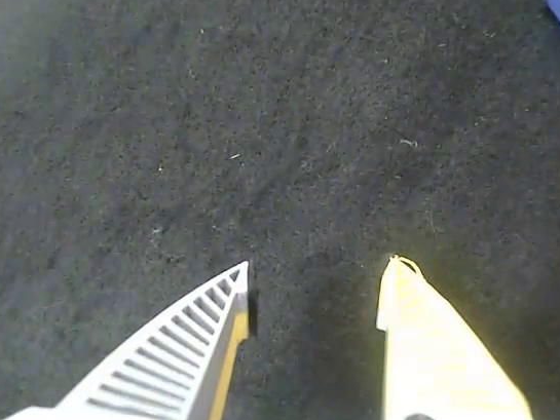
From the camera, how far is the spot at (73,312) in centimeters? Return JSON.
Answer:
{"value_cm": 16.0}
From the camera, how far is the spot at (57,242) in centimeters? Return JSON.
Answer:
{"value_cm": 16.7}
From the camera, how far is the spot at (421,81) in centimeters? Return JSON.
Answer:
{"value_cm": 15.7}
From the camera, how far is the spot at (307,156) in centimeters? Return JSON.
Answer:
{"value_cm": 15.8}
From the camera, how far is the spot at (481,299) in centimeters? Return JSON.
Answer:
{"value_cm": 14.1}
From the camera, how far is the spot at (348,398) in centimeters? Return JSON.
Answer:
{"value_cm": 14.1}
